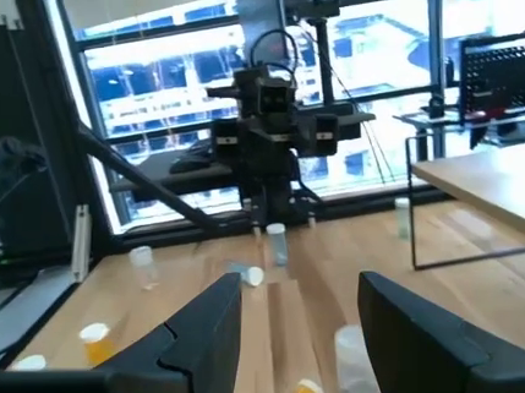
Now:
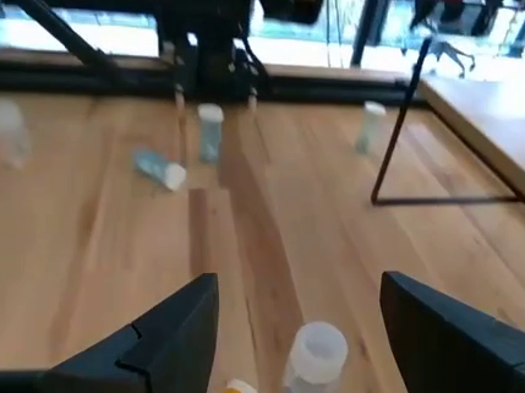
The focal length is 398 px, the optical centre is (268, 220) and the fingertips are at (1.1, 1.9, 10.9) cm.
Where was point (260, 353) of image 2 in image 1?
[324, 374]
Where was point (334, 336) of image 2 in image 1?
[357, 335]
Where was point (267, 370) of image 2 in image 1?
[330, 384]
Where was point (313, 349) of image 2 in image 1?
[347, 345]
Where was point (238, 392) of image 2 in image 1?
[306, 387]
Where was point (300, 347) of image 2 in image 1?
[339, 346]
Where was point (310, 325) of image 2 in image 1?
[344, 329]
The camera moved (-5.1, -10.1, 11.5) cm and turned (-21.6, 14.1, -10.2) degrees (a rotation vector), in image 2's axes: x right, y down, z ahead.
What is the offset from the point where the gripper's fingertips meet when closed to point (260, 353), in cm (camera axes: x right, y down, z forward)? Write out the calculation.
Match in image 1: (324, 374)
Lens distortion: small
Without the rotation = (324, 374) rotated by (21.6, -14.1, 10.2) degrees = (211, 215)
Disparity in y = 215 - 353 = -138 px
Pixels from centre = 215 - 220 = -5 px
Depth = (focal length · move down - pixels from centre · move ahead) / disparity = (398 · (-10.1) - (-5) · 11.5) / (-138) = (-4019.8 - (-57.5)) / (-138) = -3962.3 / (-138) = 28.7 cm
Right of the camera = (x - centre x) · depth / focal length = (260 - 268) · 28.7 / 398 = -0.6 cm
Down from the camera = (y - centre y) · depth / focal length = (353 - 220) · 28.7 / 398 = 9.6 cm
Offset = (right, down, depth) - fingertips = (-0.6, 9.6, 28.7) - (1.1, 1.9, 10.9) = (-1.7, 7.7, 17.8) cm
Between the fingers? no
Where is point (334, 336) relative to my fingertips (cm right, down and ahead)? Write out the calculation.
Match in image 1: (357, 335)
Lens distortion: small
Without the rotation = (357, 335) rotated by (21.6, -14.1, 10.2) degrees = (248, 186)
Disparity in y = 186 - 336 = -150 px
Pixels from centre = 186 - 220 = -34 px
Depth = (focal length · move down - pixels from centre · move ahead) / disparity = (398 · (-10.1) - (-34) · 11.5) / (-150) = (-4019.8 - (-391)) / (-150) = -3628.8 / (-150) = 24.2 cm
Right of the camera = (x - centre x) · depth / focal length = (334 - 268) · 24.2 / 398 = 4.0 cm
Down from the camera = (y - centre y) · depth / focal length = (336 - 220) · 24.2 / 398 = 7.1 cm
Offset = (right, down, depth) - fingertips = (4.0, 7.1, 24.2) - (1.1, 1.9, 10.9) = (2.9, 5.2, 13.3) cm
Between the fingers? no
